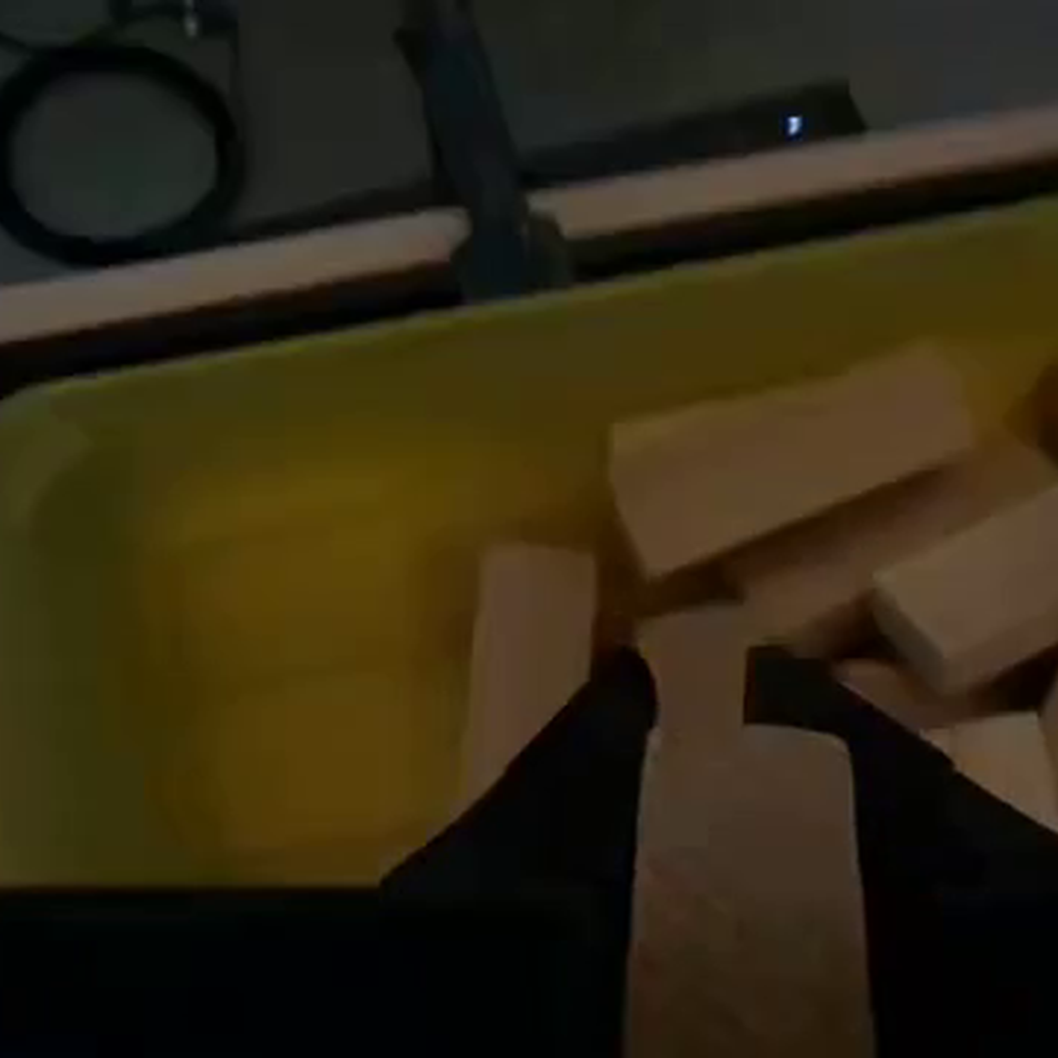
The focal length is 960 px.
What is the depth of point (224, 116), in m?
1.11
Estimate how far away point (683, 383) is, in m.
0.19
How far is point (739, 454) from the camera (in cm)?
19.0
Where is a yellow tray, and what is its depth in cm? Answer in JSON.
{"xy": [218, 524], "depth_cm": 20.3}
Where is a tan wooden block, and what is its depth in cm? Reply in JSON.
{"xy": [721, 480], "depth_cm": 18.8}
